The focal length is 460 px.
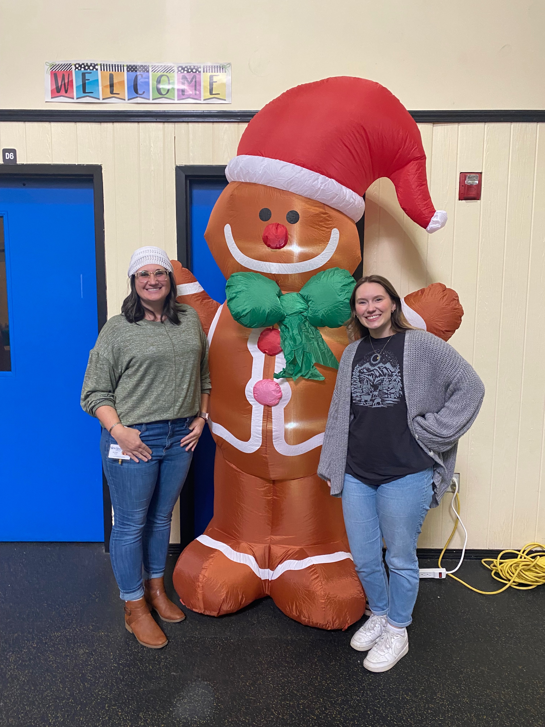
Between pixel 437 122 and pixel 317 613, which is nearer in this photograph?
pixel 317 613

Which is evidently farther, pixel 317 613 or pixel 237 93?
pixel 237 93

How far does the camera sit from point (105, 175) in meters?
2.22

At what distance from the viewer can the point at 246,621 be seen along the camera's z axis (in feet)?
6.10

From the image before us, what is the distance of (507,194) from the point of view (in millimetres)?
2193

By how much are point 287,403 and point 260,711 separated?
1.00m

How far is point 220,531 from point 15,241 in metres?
1.77

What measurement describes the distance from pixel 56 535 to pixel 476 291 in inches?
99.8

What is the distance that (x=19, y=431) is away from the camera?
8.01ft

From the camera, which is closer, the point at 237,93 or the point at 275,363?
the point at 275,363

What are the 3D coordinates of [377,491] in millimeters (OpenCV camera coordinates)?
(357, 434, 1561)

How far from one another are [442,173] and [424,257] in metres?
0.40

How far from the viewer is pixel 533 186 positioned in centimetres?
219

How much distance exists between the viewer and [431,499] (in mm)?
1567

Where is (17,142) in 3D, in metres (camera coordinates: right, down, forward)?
(-1.23, -1.06, 2.22)

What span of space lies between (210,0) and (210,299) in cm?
138

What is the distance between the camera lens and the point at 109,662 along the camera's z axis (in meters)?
1.64

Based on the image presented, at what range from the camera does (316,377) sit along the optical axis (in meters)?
1.75

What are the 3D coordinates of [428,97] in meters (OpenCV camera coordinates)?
(0.74, -1.25, 2.17)

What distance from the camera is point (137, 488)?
1.62 meters

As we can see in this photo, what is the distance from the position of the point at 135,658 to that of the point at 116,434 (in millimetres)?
826
